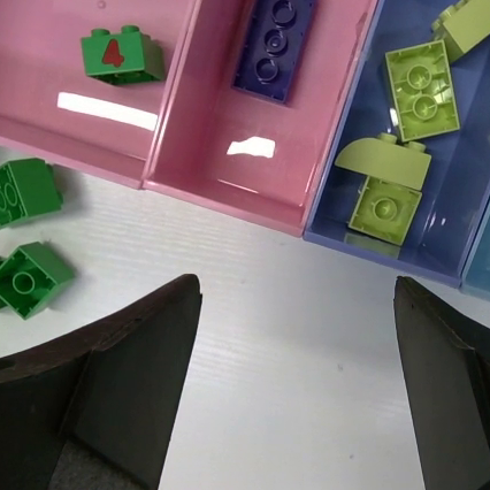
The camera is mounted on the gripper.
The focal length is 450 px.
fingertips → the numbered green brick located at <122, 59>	16 centimetres
